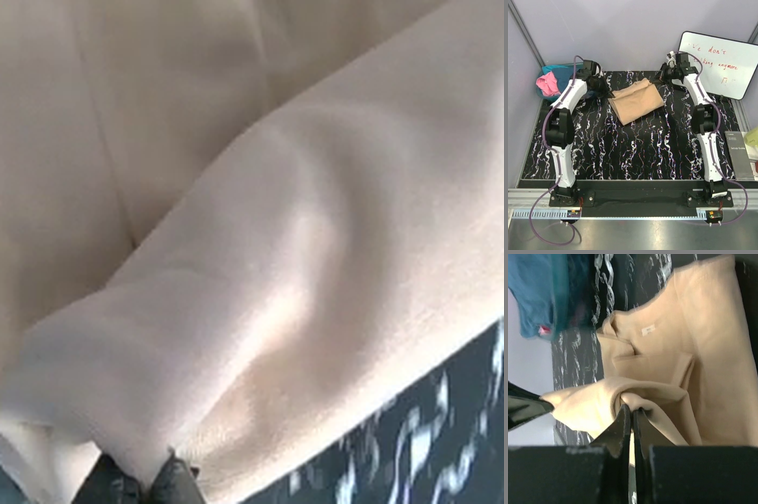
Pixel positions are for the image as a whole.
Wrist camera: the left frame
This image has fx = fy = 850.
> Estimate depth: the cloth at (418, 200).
17.9 centimetres.
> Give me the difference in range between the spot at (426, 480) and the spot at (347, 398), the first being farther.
26.0 centimetres.
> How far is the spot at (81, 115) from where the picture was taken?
23.9 centimetres.
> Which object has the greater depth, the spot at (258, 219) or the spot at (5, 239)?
The spot at (5, 239).
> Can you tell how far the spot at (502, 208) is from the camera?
18.5 centimetres.
